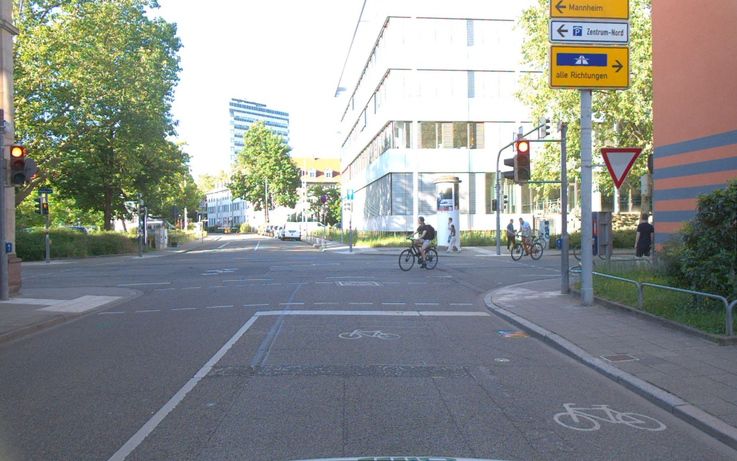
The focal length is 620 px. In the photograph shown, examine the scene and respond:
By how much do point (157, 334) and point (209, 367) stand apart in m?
2.90

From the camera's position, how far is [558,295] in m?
13.2

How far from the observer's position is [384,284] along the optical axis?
642 inches

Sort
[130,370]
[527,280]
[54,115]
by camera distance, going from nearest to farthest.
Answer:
[130,370]
[527,280]
[54,115]

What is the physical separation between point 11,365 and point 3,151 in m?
7.62

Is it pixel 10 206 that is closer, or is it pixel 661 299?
pixel 661 299

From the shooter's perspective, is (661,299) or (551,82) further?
(551,82)

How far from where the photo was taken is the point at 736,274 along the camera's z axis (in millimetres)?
8606

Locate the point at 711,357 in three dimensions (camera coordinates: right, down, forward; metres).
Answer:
(3.85, 1.41, 7.07)

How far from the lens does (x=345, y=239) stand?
49.8 m

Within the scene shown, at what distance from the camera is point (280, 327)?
31.2 ft

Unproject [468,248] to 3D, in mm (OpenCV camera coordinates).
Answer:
(5675, 1261, 37289)

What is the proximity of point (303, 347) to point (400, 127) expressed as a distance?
4111 centimetres

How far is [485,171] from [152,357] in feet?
138

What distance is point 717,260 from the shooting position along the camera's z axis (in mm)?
9019

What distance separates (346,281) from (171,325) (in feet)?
23.5

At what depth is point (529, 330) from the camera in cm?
983

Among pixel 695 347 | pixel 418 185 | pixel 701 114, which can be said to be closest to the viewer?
pixel 695 347

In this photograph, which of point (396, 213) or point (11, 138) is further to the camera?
point (396, 213)

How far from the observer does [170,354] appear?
7.68m

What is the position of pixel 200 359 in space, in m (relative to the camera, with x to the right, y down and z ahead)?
(-2.09, 1.52, 7.44)

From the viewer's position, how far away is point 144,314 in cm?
1180

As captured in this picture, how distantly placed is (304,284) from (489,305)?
552 cm
